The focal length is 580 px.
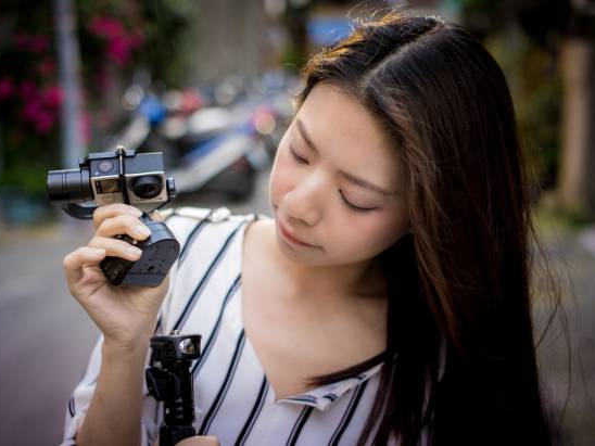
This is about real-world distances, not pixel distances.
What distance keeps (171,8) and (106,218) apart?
7.99 m

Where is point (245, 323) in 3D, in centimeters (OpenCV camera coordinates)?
(-13, 25, 145)

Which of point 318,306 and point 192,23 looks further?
point 192,23

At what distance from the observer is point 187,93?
810cm

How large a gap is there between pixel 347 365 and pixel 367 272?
292 millimetres

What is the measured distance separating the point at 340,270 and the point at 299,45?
3921 centimetres

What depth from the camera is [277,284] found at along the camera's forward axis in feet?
5.08

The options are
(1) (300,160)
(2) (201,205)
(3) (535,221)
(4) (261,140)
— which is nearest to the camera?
(1) (300,160)

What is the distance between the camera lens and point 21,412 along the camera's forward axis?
2.92 m

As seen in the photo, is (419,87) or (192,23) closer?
(419,87)

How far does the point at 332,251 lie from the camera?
1.33 metres

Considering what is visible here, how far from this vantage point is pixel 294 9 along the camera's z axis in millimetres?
37164

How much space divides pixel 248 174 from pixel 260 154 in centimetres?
131

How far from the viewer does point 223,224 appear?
1.59 metres

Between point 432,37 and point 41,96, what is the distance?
600 cm

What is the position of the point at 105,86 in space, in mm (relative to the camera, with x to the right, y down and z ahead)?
(-2416, -1725, 7269)

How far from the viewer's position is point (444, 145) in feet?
4.17

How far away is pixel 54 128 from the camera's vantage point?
657cm

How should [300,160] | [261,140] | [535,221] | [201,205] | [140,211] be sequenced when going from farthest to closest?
[261,140], [201,205], [535,221], [300,160], [140,211]

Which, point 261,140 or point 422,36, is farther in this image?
point 261,140

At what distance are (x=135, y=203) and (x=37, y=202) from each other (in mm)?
5859

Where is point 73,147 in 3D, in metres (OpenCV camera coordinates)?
(-2.31, -0.78, 5.93)

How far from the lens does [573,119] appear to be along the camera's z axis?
275 inches
